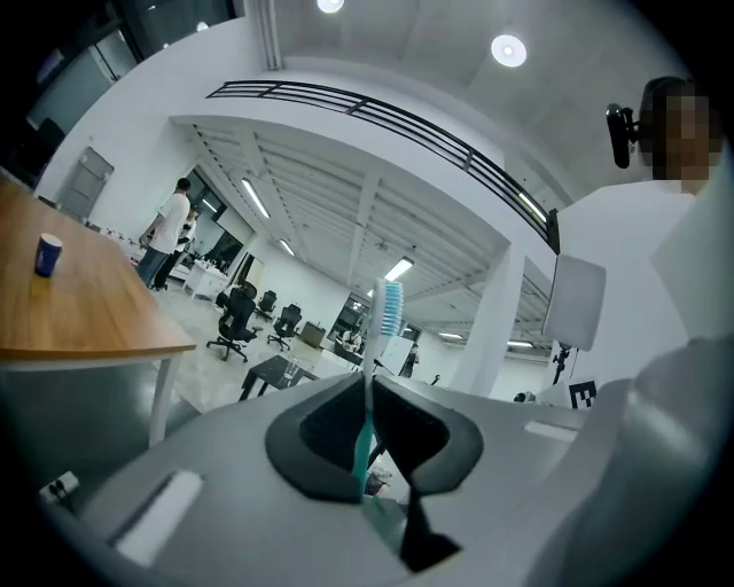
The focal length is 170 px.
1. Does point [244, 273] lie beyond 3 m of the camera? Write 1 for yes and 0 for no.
1
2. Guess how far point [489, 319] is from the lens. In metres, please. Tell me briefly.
Point [489, 319] has a depth from the camera of 1.19 m.
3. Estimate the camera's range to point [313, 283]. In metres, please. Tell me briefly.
Point [313, 283] appears at a camera distance of 6.13 m.
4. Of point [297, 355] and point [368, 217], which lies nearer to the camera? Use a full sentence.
Comparing how far point [297, 355] and point [368, 217] are from the camera, the nearer is point [368, 217].
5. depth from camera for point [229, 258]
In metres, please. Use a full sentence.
Seen from the camera, point [229, 258] lies at a depth of 4.88 m.
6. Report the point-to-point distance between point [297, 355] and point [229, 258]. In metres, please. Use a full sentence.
A string stretched from point [297, 355] to point [229, 258] would measure 3.99 m.
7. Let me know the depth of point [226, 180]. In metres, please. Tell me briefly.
The depth of point [226, 180] is 3.36 m.
